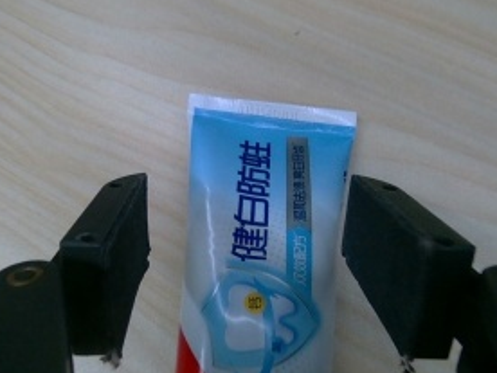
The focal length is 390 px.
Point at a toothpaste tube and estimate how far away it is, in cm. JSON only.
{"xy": [271, 148], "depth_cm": 13.0}
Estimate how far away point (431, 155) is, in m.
0.137
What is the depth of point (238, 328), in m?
0.100
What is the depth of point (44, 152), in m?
0.150
